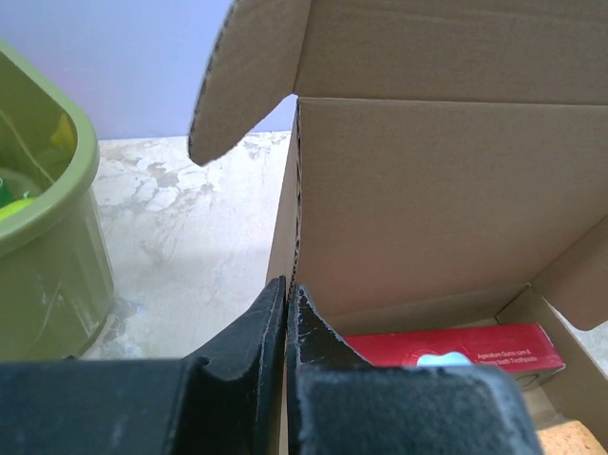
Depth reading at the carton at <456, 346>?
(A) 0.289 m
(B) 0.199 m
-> (A)
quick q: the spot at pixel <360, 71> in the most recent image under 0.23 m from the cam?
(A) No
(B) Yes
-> (B)
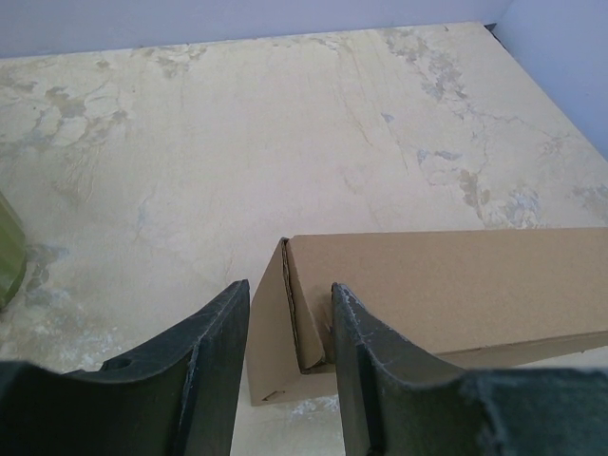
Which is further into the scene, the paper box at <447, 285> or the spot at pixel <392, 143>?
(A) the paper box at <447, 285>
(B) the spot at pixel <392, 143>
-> (B)
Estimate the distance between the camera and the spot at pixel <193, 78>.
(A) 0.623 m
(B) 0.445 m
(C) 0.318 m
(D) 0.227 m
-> (B)
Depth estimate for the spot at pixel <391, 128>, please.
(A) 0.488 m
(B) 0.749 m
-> (A)
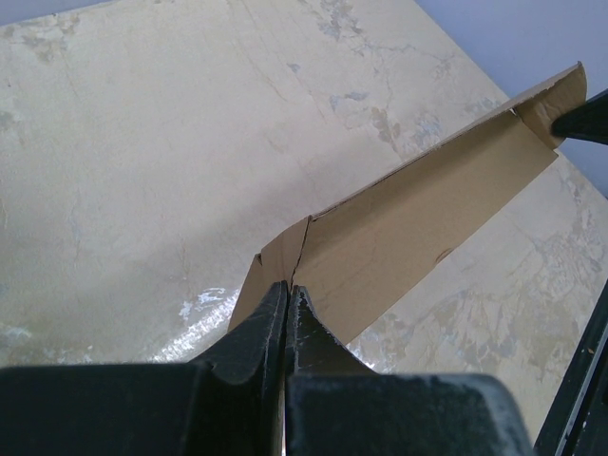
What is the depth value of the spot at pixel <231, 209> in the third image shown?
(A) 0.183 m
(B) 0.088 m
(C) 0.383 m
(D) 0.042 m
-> (C)
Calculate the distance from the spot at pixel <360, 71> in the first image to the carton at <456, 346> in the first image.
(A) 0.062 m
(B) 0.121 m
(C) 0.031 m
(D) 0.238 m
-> (D)
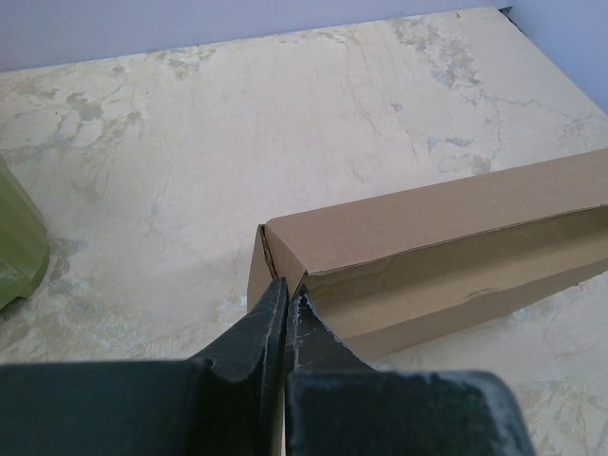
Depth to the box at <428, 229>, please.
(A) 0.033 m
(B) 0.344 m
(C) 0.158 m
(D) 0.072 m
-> (C)
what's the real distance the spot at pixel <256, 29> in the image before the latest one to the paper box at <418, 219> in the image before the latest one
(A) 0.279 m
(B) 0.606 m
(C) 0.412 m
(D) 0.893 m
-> (C)
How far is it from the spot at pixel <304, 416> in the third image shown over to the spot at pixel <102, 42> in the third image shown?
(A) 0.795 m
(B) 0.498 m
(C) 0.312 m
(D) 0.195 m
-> (B)
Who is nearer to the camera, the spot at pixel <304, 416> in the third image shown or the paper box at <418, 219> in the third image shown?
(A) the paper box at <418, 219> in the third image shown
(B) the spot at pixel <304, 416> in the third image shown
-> (B)
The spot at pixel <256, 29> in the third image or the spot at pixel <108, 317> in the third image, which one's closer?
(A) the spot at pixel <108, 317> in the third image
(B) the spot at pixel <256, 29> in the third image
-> (A)
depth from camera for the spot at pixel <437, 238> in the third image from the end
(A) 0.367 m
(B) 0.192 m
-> (B)
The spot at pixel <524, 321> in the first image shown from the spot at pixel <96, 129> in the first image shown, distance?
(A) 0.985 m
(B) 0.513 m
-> (B)
